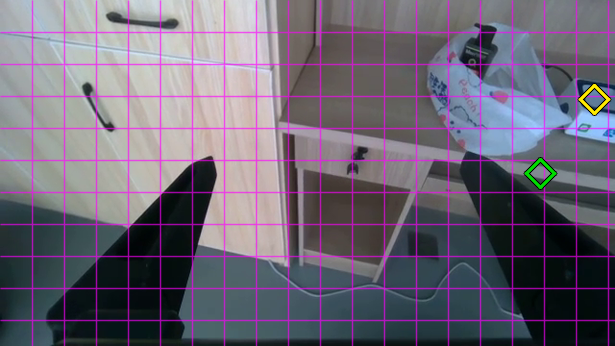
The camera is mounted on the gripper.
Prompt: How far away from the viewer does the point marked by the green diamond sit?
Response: ~552 millimeters

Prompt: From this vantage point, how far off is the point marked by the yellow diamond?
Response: ~580 millimeters

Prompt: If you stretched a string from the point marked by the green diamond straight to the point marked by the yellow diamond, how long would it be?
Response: ~183 millimeters

